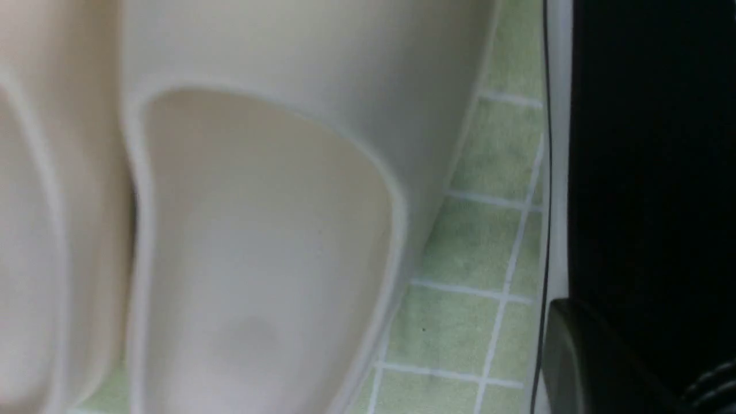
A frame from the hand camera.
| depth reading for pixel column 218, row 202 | 19 cm |
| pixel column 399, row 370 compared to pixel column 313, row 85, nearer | pixel column 313, row 85 |
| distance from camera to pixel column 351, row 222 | 20 cm |
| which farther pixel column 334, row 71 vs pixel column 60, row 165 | pixel column 60, row 165 |
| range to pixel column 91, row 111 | 15 cm |
